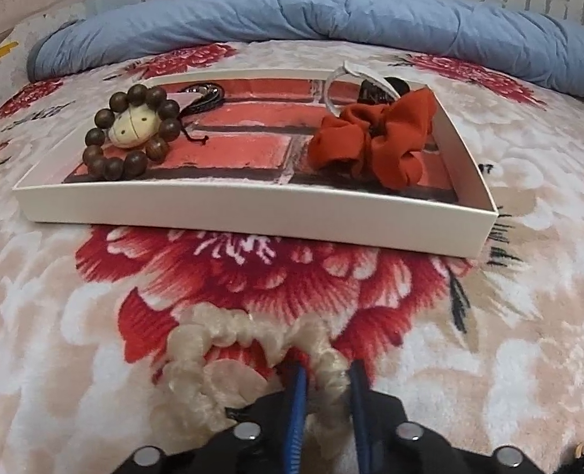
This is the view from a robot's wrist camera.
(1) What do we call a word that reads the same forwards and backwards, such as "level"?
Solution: A word that reads the same both ways is called a palindrome.
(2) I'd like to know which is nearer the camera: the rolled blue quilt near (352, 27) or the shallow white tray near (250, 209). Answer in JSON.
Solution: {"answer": "shallow white tray"}
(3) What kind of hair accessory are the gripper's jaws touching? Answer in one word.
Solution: Scrunchie
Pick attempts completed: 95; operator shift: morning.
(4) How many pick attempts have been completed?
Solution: 95 pick attempts
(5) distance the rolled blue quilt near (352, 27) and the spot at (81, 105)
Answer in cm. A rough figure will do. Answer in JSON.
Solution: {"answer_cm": 55}
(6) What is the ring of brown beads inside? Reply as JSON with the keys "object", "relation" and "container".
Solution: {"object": "ring of brown beads", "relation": "in", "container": "shallow white tray"}
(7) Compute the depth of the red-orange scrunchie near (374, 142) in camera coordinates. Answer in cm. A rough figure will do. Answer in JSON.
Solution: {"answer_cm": 19}
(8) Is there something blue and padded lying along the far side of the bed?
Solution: Yes, a blue padded roll lies along the far side of the bed.
